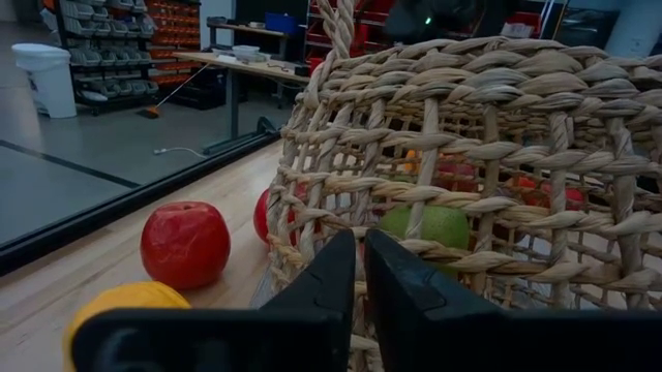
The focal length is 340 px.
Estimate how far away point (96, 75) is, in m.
3.021
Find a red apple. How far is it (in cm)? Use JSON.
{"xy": [184, 239], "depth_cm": 28.4}
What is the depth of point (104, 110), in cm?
308.0
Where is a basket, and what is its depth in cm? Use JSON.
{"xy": [532, 112], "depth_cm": 13.0}
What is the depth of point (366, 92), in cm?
15.9
